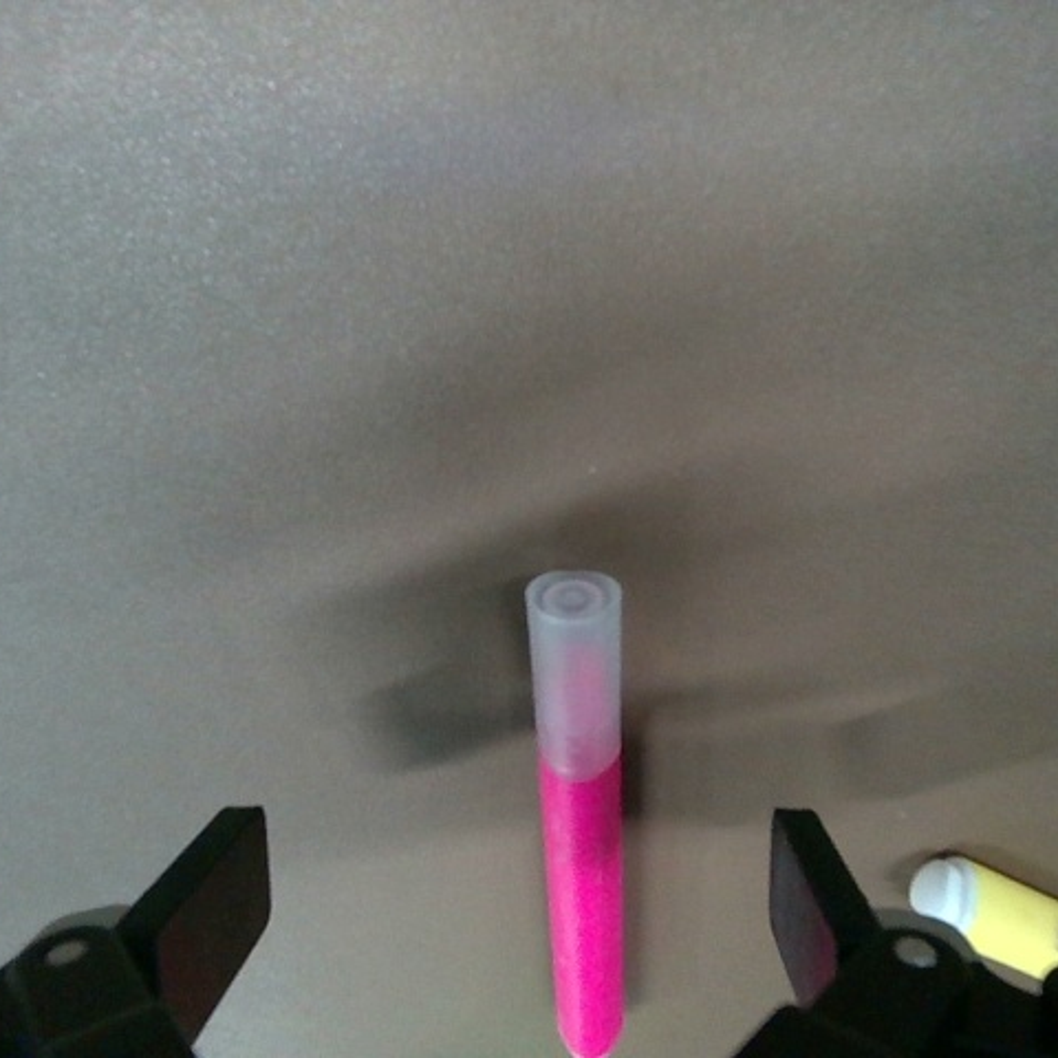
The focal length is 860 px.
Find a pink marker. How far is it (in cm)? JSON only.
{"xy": [574, 607], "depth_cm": 14.3}
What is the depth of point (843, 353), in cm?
12.2
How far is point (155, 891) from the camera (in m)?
0.12
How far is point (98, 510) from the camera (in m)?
0.15
